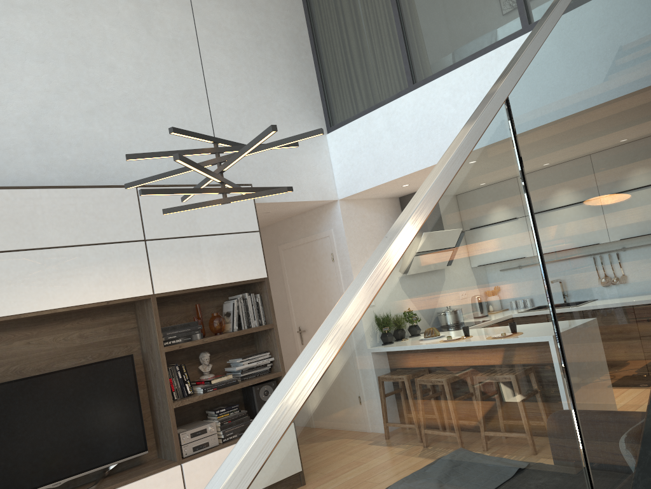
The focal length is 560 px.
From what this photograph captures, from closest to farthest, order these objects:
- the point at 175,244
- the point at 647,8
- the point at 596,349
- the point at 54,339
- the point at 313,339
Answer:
1. the point at 313,339
2. the point at 596,349
3. the point at 647,8
4. the point at 54,339
5. the point at 175,244

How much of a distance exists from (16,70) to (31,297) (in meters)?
1.68

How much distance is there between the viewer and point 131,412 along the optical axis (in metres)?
3.93

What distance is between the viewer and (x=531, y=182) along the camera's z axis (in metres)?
0.98

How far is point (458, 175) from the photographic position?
0.84 meters

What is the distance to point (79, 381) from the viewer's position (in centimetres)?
374

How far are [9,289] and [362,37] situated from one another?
12.6 ft

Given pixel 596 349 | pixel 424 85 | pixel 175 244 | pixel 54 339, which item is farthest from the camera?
pixel 424 85

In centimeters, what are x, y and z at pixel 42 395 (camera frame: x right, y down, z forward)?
(-180, 96, 358)

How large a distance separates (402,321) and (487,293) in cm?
20

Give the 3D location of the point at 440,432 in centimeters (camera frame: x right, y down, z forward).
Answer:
(14, 24, 71)

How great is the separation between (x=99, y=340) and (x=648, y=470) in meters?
3.68

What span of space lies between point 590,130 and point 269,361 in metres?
3.77

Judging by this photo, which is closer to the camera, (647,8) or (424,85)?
(647,8)

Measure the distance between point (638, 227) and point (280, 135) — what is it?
4.49 m

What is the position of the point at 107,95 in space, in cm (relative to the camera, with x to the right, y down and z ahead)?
(-170, -116, 440)

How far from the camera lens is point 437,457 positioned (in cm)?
70

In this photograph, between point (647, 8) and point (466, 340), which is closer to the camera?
point (466, 340)

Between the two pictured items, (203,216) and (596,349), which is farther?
(203,216)

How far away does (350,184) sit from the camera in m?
5.70

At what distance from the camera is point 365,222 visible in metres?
6.04

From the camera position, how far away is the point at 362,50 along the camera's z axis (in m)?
5.51

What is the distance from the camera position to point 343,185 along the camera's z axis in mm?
5775
